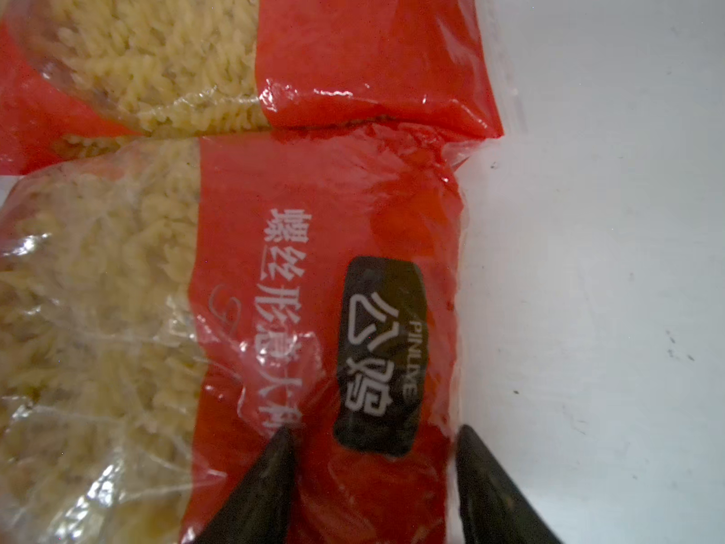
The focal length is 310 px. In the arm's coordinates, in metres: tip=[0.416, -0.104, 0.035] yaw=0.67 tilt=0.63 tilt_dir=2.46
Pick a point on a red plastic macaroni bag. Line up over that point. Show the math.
Red plastic macaroni bag: at (191, 295)
Where the gripper would land: (369, 442)
Gap right in the image: about -0.050 m
Gap up in the image: about 0.042 m
Image right, in the arm's axes = (cos(yaw), sin(yaw)) = (cos(0.67), sin(0.67)) = (0.784, 0.621)
Image up, in the arm's axes = (-sin(yaw), cos(yaw)) = (-0.621, 0.784)
Move = gap right * image right + gap up * image up = -0.050 * (0.784, 0.621) + 0.042 * (-0.621, 0.784) = (-0.065, 0.002) m
Goal = tip + move = (0.416, -0.104) + (-0.065, 0.002) = (0.351, -0.102) m
Length of the move = sqrt((-0.065)^2 + 0.002^2) = 0.065 m
Lined up to begin with (within 0.02 m)? 0.065 >= 0.02, so no
